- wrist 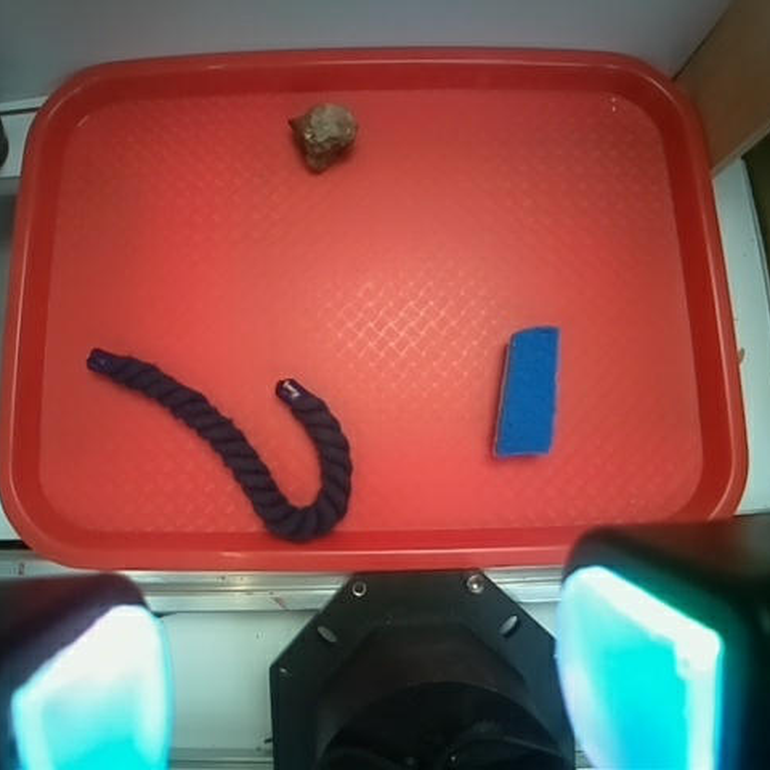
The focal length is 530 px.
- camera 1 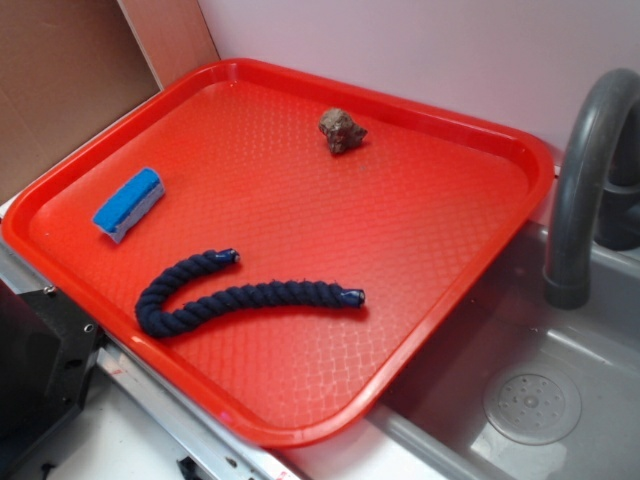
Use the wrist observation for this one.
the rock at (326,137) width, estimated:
4 centimetres.
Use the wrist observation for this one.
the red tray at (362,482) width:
41 centimetres.
